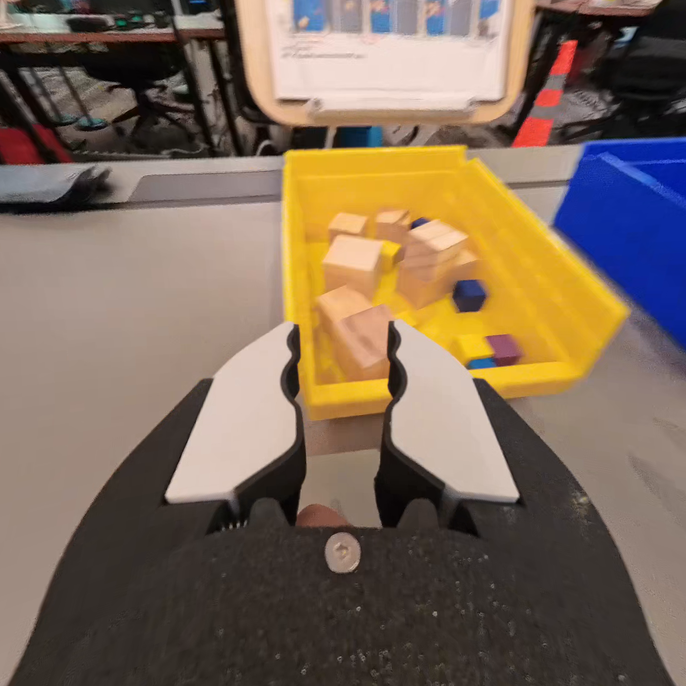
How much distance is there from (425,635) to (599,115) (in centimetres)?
427.9

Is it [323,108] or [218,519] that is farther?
[323,108]

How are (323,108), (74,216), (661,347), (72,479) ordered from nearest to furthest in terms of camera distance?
1. (72,479)
2. (661,347)
3. (323,108)
4. (74,216)

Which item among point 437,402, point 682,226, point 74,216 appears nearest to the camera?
point 437,402

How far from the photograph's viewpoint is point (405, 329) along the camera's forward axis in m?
0.117

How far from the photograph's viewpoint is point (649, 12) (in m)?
1.707

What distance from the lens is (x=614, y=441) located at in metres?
0.236

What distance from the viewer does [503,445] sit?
2.78 inches

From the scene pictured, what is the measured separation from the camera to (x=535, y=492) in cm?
6.1

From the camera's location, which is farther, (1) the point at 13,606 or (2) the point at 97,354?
(2) the point at 97,354

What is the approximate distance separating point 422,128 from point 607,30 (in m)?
2.674

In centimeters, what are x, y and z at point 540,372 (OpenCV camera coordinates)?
(14.6, 2.2, 21.7)

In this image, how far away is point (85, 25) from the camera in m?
1.584

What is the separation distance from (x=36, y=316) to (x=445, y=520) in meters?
0.430

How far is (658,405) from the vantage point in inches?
10.09

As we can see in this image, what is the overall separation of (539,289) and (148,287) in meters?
0.402

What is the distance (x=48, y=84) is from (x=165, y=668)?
196.98 inches

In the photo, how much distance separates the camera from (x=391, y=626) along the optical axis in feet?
0.134

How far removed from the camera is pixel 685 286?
0.933 feet

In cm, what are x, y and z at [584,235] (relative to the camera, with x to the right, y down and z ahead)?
(31.8, -14.1, 38.8)

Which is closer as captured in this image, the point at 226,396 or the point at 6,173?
the point at 226,396

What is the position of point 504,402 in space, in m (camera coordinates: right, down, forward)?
(0.045, 0.017, 0.083)

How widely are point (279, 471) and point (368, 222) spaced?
15.23 inches
